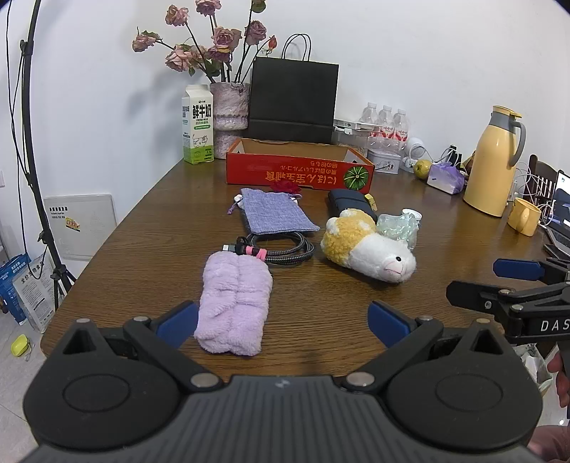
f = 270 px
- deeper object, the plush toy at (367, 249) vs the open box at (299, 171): the open box
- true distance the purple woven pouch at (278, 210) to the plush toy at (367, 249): 0.179 m
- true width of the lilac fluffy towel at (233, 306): 0.053 m
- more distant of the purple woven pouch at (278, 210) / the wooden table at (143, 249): the purple woven pouch
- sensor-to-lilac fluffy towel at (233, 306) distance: 0.194 m
